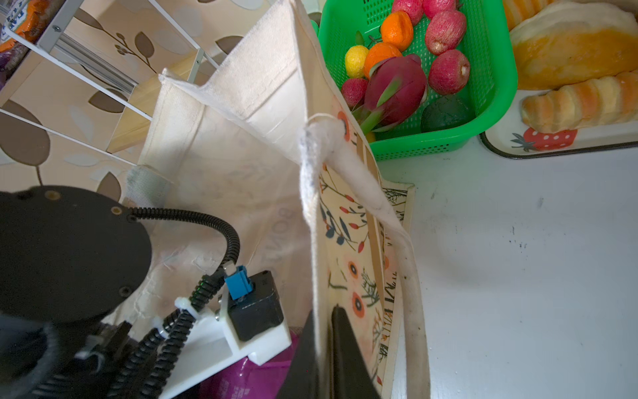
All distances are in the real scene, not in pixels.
Please determine how far apart the spot at pixel [559, 160] and the spot at pixel [554, 384] are. about 23.0 cm
Is the spot at pixel [390, 344] in excess of 10 cm from the lens? (yes/no) yes
Which object, the spot at pixel [554, 384] or the spot at pixel [188, 311], has more distance to the camera? the spot at pixel [554, 384]
Which of these is closer to the viewer: the spot at pixel [233, 303] or the spot at pixel [392, 94]? the spot at pixel [233, 303]
How far into the scene is the spot at pixel [545, 298], counting from the camera? about 24.1 cm
Along the viewing direction, how far away is the spot at pixel [559, 160]? about 27.3 cm
